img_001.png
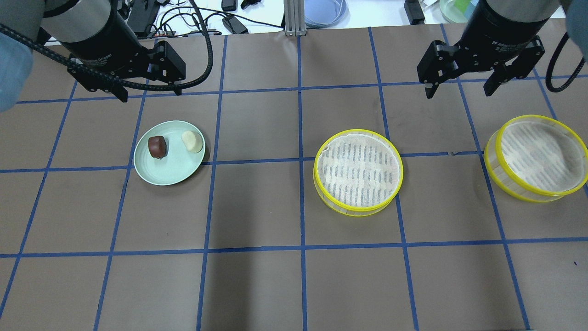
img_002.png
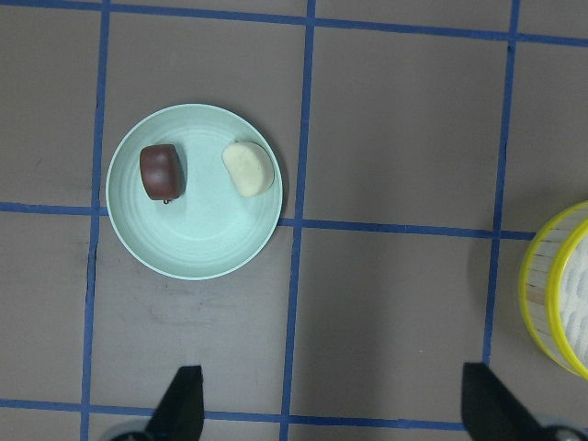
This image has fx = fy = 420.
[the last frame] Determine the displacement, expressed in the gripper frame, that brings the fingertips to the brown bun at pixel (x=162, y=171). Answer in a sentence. Go 159 millimetres left, 80 millimetres up and 315 millimetres forward.
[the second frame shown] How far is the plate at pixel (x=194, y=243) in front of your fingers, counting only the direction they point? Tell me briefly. Approx. 349 millimetres.
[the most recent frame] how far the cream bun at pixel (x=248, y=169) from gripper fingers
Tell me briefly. About 334 millimetres.
